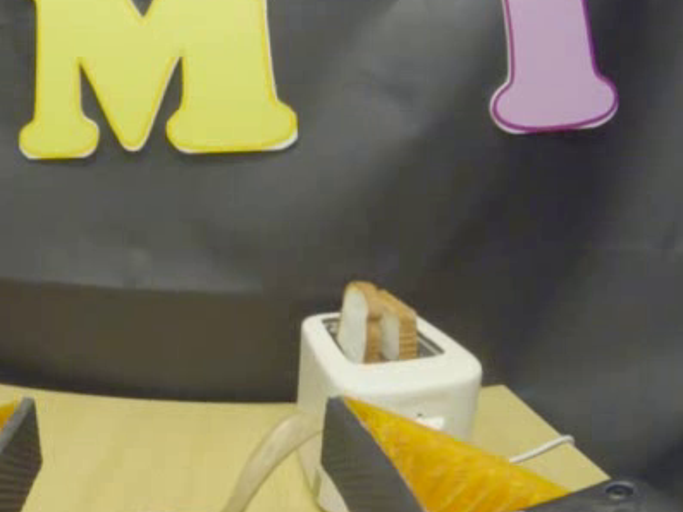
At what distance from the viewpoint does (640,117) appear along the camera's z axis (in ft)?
1.919

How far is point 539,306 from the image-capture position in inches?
25.59

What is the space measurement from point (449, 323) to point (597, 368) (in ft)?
0.702

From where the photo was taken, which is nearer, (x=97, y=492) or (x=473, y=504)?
(x=473, y=504)

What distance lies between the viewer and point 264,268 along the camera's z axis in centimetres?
62.6

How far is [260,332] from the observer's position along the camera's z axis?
0.643 meters

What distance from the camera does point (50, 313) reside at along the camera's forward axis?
24.95 inches

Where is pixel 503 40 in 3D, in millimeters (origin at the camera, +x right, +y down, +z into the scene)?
(195, -260, 578)

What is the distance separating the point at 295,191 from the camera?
2.002 feet

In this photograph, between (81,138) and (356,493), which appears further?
(81,138)

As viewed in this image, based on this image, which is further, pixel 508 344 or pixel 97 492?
pixel 508 344

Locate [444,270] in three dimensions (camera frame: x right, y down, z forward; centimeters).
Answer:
(11.9, 1.9, 63.7)

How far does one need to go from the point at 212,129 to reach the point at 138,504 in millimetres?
447

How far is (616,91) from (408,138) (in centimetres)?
26.3

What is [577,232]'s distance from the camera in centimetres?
62.5

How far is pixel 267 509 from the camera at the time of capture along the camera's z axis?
17.52 inches

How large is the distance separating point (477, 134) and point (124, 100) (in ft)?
1.330

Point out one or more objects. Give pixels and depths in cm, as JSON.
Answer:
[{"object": "white chopstick holder", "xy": [389, 385], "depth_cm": 39.2}, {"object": "light wooden table", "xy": [110, 463], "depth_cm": 49.6}]
